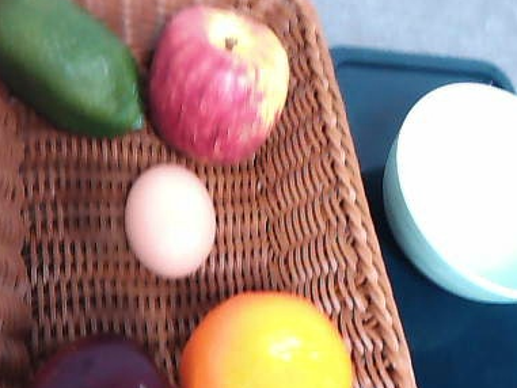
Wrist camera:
To slide the avocado horizontally in the image until it touches the red apple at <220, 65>, which way does the avocado move, left or right? Right
After turning the printed photo 180 degrees, which side of the red apple is the avocado on, right or left? Right
Would cropping away the right half of this picture keep the bowl at <491, 200> in view? No
Suppose the image is mirrored across its vertical midline. Is the bowl at <491, 200> then left or right of centre? Left
